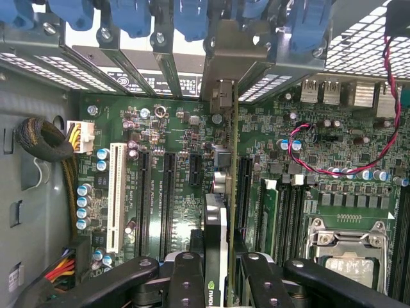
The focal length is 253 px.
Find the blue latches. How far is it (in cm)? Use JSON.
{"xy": [138, 16], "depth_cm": 8.4}
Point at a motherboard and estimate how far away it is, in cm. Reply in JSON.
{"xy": [172, 127], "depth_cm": 20.7}
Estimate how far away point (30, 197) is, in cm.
16.0
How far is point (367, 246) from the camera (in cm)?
21.7
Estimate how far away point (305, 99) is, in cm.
19.5
